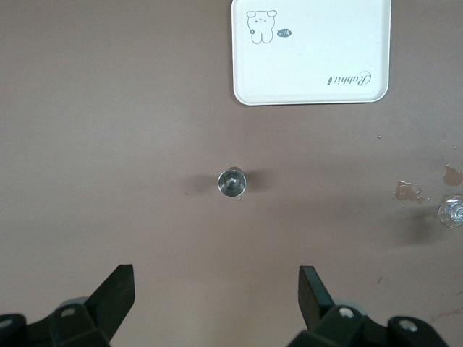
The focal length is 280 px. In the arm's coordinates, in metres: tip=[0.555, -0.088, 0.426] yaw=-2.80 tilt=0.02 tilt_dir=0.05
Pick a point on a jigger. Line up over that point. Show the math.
Jigger: at (231, 181)
Spot straight below the gripper: (233, 191)
Offset right in the image ≈ -0.003 m
Offset up in the image ≈ 0.020 m
Image right, in the arm's axes = (cos(yaw), sin(yaw)) = (cos(-2.80), sin(-2.80)) = (-0.942, -0.335)
Image up, in the arm's axes = (-sin(yaw), cos(yaw)) = (0.335, -0.942)
Move = offset right × image right + offset up × image up = -0.003 × (-0.942, -0.335) + 0.020 × (0.335, -0.942) = (0.010, -0.018) m
New position = tip + move = (0.555, -0.088) + (0.010, -0.018) = (0.565, -0.106) m
Distance to move = √(0.010² + (-0.018)²) = 0.021 m
Lined up to begin with (within 0.02 m)? 0.021 ≥ 0.02, so no
